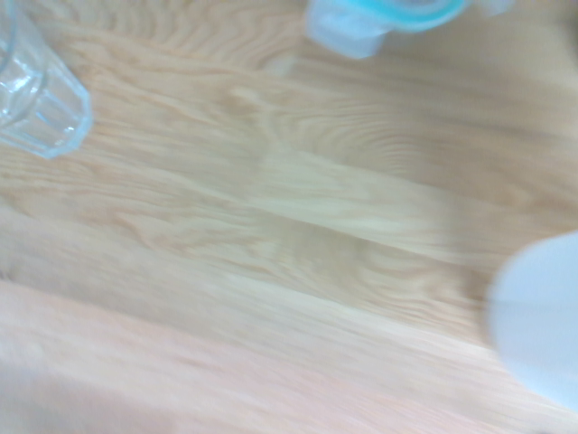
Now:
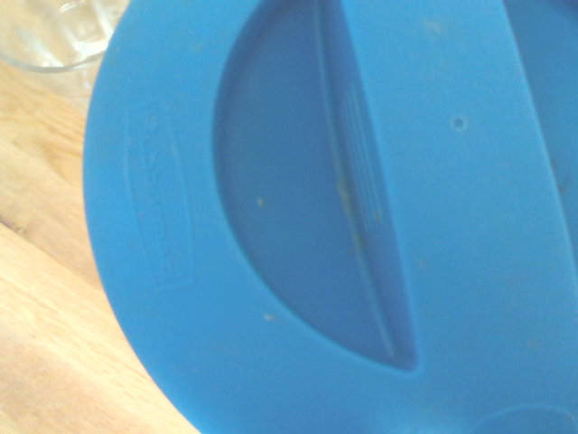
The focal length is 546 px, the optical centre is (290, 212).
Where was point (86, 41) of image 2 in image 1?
[19, 82]
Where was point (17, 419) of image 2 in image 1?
out of view
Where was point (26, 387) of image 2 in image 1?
[67, 414]
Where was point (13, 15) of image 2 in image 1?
out of view
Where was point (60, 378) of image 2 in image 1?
[95, 396]
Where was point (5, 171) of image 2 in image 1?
out of view
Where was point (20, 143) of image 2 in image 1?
out of view
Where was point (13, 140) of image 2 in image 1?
out of view
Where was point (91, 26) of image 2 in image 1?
[19, 68]
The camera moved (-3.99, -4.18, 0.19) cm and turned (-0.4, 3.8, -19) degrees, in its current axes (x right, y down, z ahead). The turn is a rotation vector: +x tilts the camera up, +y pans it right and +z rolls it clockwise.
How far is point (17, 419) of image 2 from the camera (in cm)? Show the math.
Match in image 1: out of view, so can't triangulate
Depth by eye ≈ 37.6 cm
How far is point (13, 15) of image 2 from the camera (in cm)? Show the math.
Match in image 1: out of view, so can't triangulate
Depth by eye ≈ 39.3 cm
